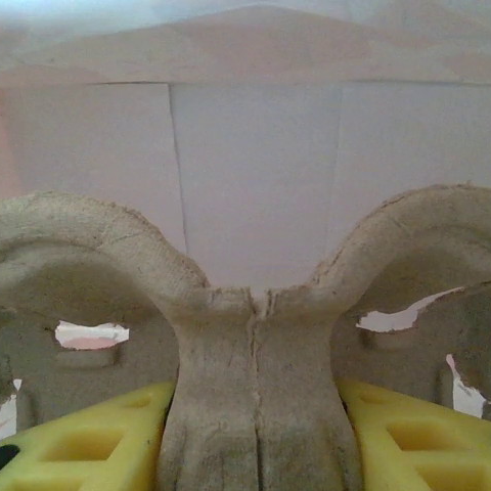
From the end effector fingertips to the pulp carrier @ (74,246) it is 5.3cm.
